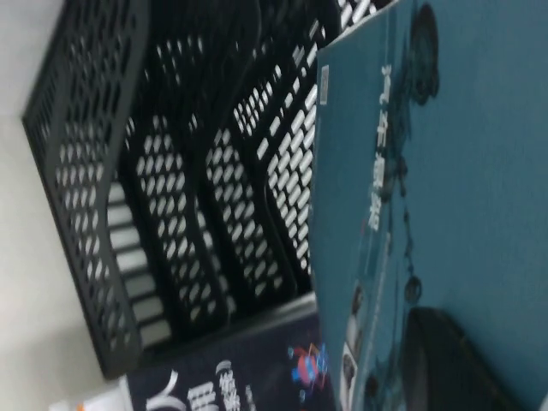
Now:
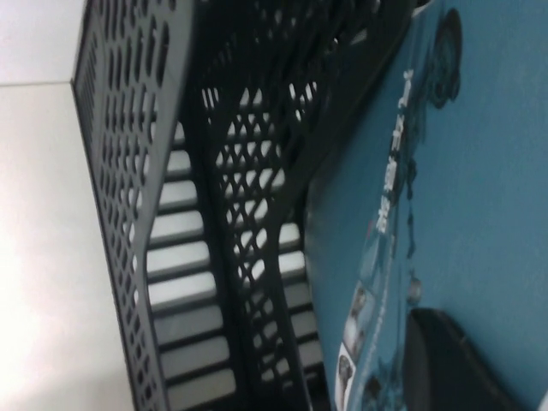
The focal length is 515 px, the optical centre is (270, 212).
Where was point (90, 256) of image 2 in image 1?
[36, 240]
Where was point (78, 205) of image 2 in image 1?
[21, 202]
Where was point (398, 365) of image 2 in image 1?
moved
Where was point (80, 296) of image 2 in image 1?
[32, 270]
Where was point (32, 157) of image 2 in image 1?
out of view
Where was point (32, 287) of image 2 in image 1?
out of view
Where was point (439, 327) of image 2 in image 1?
on the gripper
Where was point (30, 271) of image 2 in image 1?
out of view
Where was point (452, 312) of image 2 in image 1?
on the gripper
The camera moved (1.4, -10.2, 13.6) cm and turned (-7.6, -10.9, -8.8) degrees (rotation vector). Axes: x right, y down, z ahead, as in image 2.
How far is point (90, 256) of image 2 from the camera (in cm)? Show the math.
Same point in image 1: (36, 240)
Lens distortion: small
With the camera's turn undone = (36, 240) rotated by (7.6, 10.9, 8.8) degrees = (149, 145)
Shift in y = 145 - 256 = -111 px
Pixels from centre = 145 - 212 = -67 px
Depth = (focal length × move down - pixels from centre × move ahead) / shift = (515 × (-10.2) - (-67) × 13.6) / (-111) = (-5253 - (-911.2)) / (-111) = -4341.8 / (-111) = 39.1 cm
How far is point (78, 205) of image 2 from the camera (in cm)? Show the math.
Same point in image 1: (21, 202)
Lens distortion: small
With the camera's turn undone = (21, 202) rotated by (7.6, 10.9, 8.8) degrees = (139, 107)
Shift in y = 107 - 205 = -98 px
Pixels from centre = 107 - 212 = -105 px
Depth = (focal length × move down - pixels from centre × move ahead) / shift = (515 × (-10.2) - (-105) × 13.6) / (-98) = (-5253 - (-1428)) / (-98) = -3825 / (-98) = 39.0 cm
